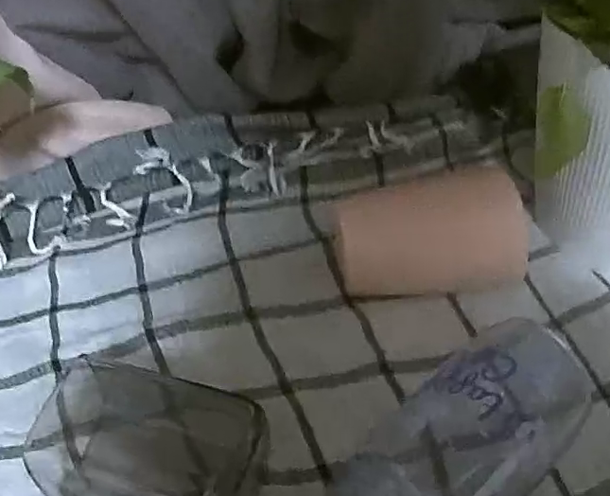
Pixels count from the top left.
> How far is the pink cup from where the picture was taken?
Roughly 32.2 cm.
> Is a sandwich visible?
No.
> What's the distance from my viewpoint to the spot at pixel (455, 398)?
Roughly 22.4 cm.
